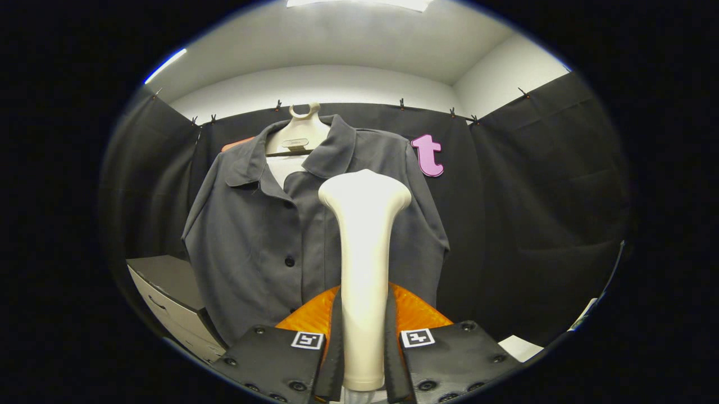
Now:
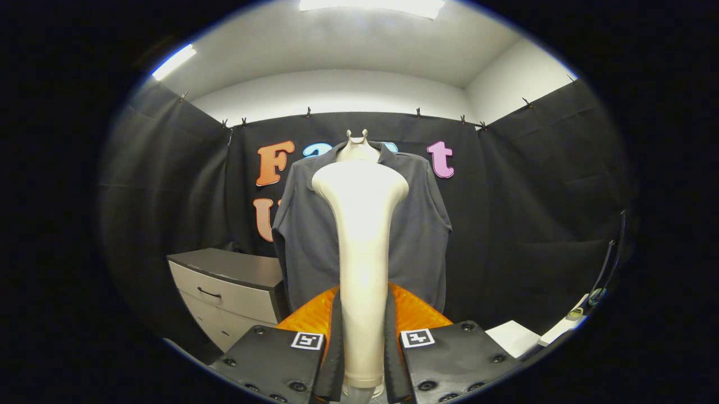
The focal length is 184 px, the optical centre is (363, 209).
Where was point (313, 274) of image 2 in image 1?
[235, 306]
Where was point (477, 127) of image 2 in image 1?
[468, 121]
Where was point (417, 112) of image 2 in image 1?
[400, 103]
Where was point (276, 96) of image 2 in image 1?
[252, 92]
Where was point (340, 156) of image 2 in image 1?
[276, 137]
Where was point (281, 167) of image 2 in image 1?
hidden
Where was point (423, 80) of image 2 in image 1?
[409, 75]
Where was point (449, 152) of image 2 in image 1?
[437, 147]
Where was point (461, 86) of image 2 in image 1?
[449, 83]
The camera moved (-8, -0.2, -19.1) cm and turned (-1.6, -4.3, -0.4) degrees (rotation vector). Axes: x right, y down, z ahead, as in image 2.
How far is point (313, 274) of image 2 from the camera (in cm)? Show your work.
Match in image 1: (235, 306)
Lens distortion: too large to triangulate
Depth ≈ 43.2 cm
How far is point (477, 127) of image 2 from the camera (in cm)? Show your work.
Match in image 1: (468, 121)
Lens distortion: too large to triangulate
Depth ≈ 120.0 cm
